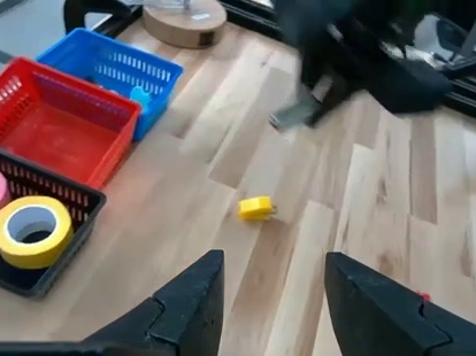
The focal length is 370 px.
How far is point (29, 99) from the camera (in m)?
0.434
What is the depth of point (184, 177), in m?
0.451
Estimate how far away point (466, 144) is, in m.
0.628
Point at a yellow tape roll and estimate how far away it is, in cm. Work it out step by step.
Location: (35, 217)
Edges: (31, 196), (31, 269)
Size in the image = 269 − 196 = 73 px
Real size ≈ 6.4 cm
Distance from the camera = focal length × real size ÷ size in the image = 370 × 6.4 ÷ 73 = 32.4 cm
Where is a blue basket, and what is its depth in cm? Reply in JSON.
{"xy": [87, 55], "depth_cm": 50.3}
